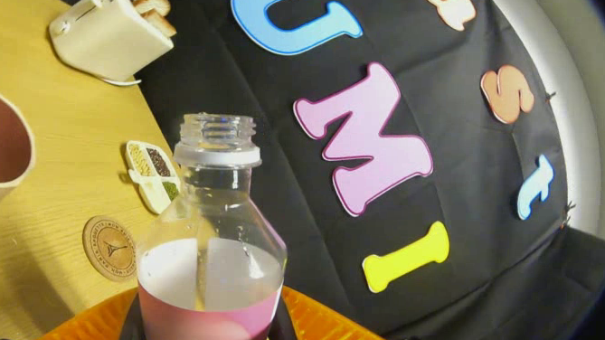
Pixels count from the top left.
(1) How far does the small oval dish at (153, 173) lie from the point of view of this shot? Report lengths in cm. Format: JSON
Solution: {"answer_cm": 44.1}
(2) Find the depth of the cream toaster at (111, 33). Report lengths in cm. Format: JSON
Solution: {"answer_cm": 35.0}
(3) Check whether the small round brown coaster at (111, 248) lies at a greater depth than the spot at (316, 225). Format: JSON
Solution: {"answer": false}
